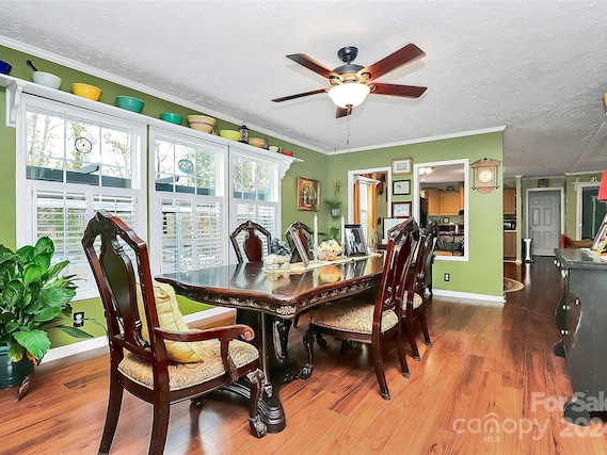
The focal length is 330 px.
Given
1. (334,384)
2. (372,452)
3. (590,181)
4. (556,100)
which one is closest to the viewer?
(372,452)

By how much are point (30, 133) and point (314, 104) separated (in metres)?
2.68

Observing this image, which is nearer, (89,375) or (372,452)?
(372,452)

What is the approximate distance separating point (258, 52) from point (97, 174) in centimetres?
178

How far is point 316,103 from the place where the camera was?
12.4 feet

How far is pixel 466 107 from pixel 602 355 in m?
2.89

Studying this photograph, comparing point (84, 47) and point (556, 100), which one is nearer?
point (84, 47)

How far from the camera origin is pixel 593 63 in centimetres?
273

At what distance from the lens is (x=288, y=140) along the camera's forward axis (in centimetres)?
525

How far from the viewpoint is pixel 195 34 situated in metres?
2.36

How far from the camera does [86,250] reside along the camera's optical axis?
53.8 inches

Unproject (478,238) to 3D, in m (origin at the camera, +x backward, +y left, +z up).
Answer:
(-4.80, -2.53, -0.15)

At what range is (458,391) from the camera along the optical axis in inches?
84.2

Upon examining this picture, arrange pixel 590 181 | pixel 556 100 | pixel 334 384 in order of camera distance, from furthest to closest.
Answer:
pixel 590 181 → pixel 556 100 → pixel 334 384

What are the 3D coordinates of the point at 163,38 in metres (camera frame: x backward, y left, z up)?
(-2.41, 1.03, 1.39)

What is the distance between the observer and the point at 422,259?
2805 millimetres

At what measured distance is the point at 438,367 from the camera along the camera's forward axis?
251cm

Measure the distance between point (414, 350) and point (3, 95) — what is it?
367 cm

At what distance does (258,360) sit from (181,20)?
2205mm

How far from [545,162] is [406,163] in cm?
394

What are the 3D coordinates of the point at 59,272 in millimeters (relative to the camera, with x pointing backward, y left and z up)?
(-2467, 1848, -339)

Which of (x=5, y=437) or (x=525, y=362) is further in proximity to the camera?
(x=525, y=362)

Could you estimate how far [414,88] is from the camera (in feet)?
7.77
